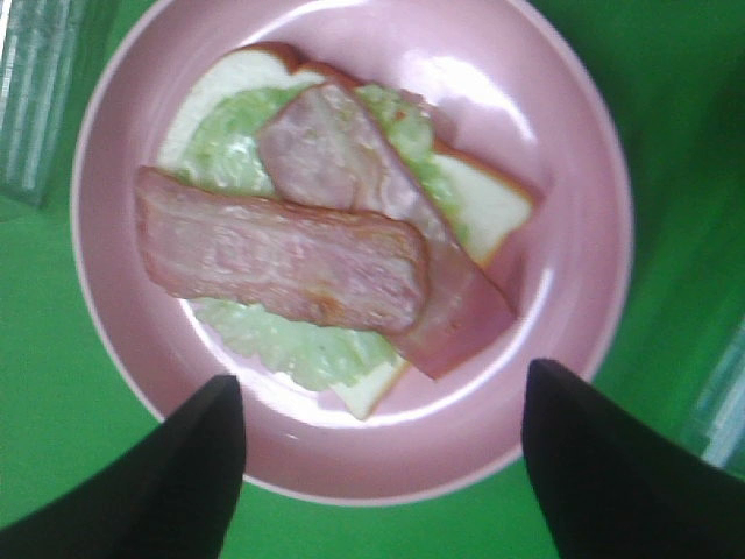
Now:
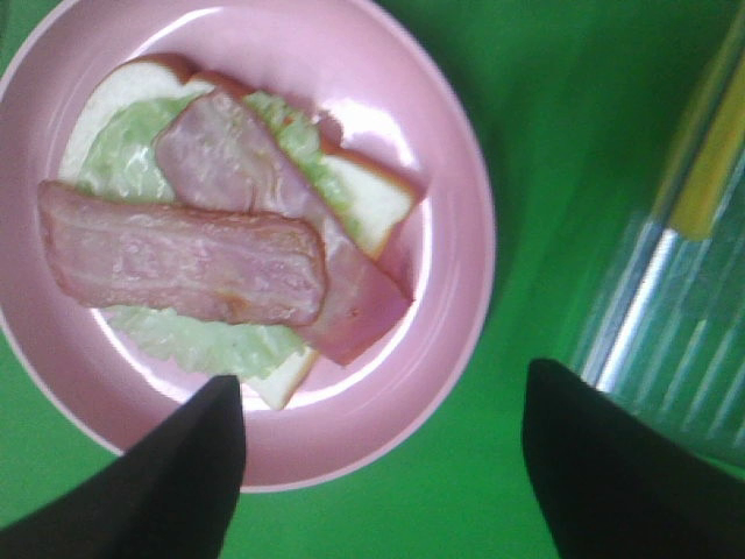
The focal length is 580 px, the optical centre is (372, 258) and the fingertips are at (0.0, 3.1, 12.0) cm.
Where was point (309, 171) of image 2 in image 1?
[418, 170]
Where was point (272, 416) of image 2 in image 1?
[355, 426]
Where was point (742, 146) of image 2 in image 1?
out of view
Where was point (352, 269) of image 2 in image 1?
[456, 278]
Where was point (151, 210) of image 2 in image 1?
[248, 202]
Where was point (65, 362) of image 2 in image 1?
[149, 352]
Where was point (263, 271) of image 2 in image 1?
[360, 274]
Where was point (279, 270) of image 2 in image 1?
[378, 274]
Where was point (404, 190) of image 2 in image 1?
[523, 196]
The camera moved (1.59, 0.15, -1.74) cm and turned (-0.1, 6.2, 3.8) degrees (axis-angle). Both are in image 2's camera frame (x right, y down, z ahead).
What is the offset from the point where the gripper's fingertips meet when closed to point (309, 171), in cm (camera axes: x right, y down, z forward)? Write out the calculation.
Match in image 1: (418, 170)
Lens distortion: small
Without the rotation = (418, 170) rotated by (0.1, -6.2, -3.8) degrees = (349, 168)
Shift in x = 349 - 309 = 40 px
Pixels from centre = 349 - 372 = -23 px
Depth = (focal length * move right - pixels from centre * move ahead) / shift = (580 * 1.59 - (-23) * (-1.74)) / 40 = (922.2 - 40.02) / 40 = 882.18 / 40 = 22.1 cm
Right of the camera = (x - centre x) * depth / focal length = (309 - 372) * 22.1 / 580 = -2.4 cm
Down from the camera = (y - centre y) * depth / focal length = (171 - 258) * 22.1 / 580 = -3.3 cm
Offset = (right, down, depth) - fingertips = (-2.4, -3.3, 22.1) - (0.0, 3.1, 12.0) = (-2.4, -6.4, 10.1) cm
If I closed now, would that point be between the fingertips? no
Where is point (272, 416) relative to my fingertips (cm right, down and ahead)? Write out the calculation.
Match in image 1: (355, 426)
Lens distortion: small
Without the rotation = (355, 426) rotated by (0.1, -6.2, -3.8) degrees = (303, 429)
Shift in x = 303 - 272 = 31 px
Pixels from centre = 303 - 372 = -69 px
Depth = (focal length * move right - pixels from centre * move ahead) / shift = (580 * 1.59 - (-69) * (-1.74)) / 31 = (922.2 - 120.06) / 31 = 802.14 / 31 = 25.9 cm
Right of the camera = (x - centre x) * depth / focal length = (272 - 372) * 25.9 / 580 = -4.5 cm
Down from the camera = (y - centre y) * depth / focal length = (416 - 258) * 25.9 / 580 = 7.1 cm
Offset = (right, down, depth) - fingertips = (-4.5, 7.1, 25.9) - (0.0, 3.1, 12.0) = (-4.5, 4.0, 13.9) cm
If I closed now, would that point be between the fingertips? no
